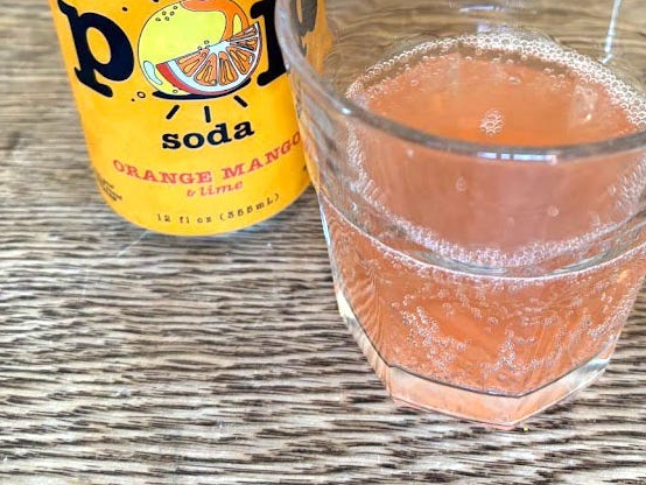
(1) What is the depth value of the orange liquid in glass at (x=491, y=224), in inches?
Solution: 11.3 in
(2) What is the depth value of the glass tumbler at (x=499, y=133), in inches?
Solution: 12.7 in
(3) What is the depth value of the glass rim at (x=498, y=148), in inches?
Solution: 10.4 in
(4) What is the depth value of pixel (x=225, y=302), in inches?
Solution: 13.1 in
